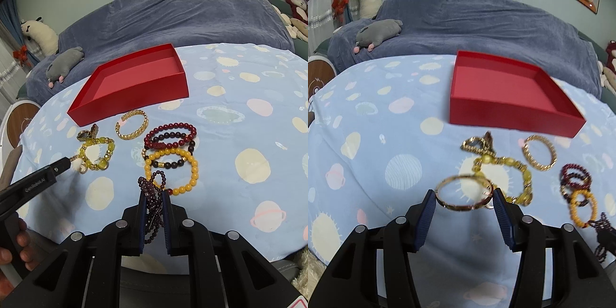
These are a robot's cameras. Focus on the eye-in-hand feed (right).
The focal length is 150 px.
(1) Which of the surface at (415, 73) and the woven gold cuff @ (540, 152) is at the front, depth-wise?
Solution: The woven gold cuff @ (540, 152)
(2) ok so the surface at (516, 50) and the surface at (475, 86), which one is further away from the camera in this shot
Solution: The surface at (516, 50)
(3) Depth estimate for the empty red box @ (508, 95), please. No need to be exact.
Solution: 28 centimetres
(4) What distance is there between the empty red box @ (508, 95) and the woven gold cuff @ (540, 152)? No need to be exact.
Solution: 15 centimetres
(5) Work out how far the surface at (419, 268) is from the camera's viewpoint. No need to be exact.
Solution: 10 centimetres
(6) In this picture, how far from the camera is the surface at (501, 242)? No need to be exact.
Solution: 12 centimetres
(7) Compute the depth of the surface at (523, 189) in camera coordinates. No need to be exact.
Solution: 16 centimetres
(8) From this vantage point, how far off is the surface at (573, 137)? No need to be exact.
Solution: 22 centimetres
